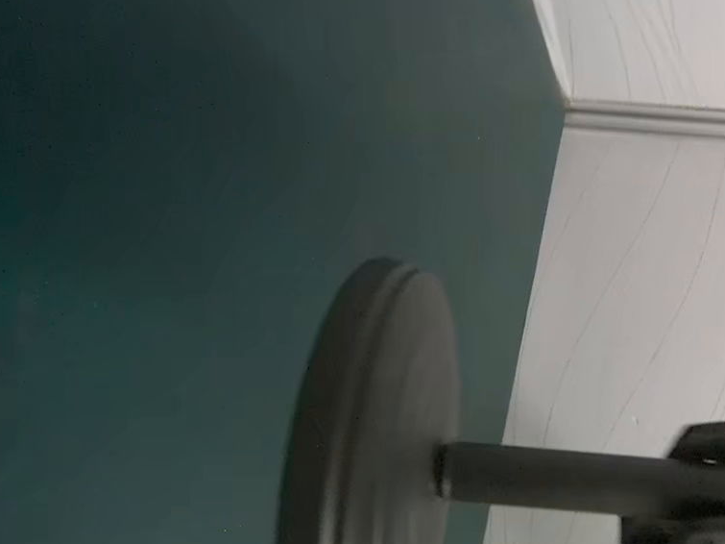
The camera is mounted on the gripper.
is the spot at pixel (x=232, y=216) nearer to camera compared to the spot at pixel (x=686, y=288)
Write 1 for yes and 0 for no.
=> 1
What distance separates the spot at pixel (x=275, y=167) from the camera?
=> 361 millimetres.
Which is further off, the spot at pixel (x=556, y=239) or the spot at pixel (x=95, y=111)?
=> The spot at pixel (x=556, y=239).
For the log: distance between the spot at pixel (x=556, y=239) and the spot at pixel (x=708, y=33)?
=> 307 millimetres.
